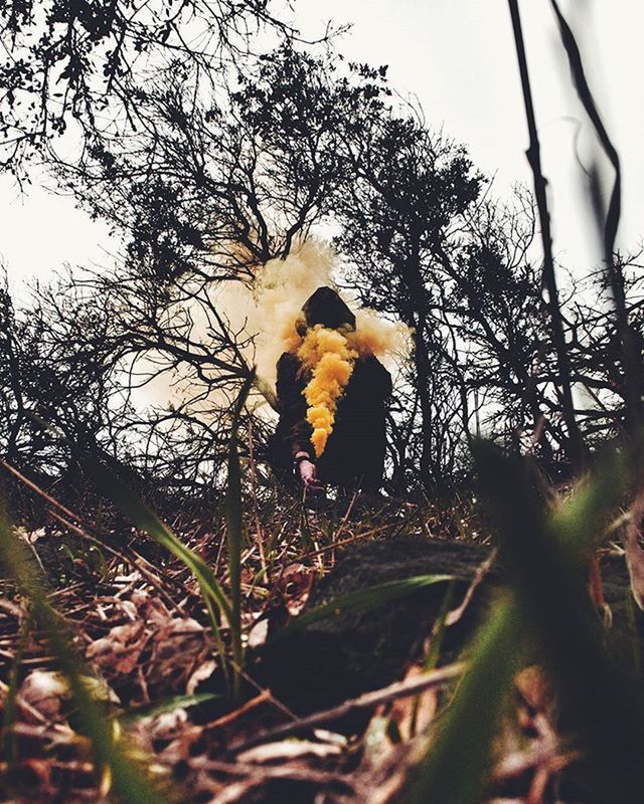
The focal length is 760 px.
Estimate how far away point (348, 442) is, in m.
3.486
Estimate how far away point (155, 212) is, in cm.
366.2
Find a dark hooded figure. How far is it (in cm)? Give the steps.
Position in the image: (350, 416)
Edges: (326, 287), (334, 484)
Span in pixels = √((334 - 326)² + (484 - 287)²) = 197 px
True span ≈ 92.3 cm
Depth = focal length · true span / span in pixels = 760 · 92.3 / 197 = 356.1 cm
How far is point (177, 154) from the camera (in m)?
3.792
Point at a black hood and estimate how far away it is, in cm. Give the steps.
Position in the image: (327, 310)
Edges: (305, 302), (354, 321)
Span in pixels = √((354 - 305)² + (321 - 302)²) = 53 px
True span ≈ 26.8 cm
Depth = focal length · true span / span in pixels = 760 · 26.8 / 53 = 384.3 cm
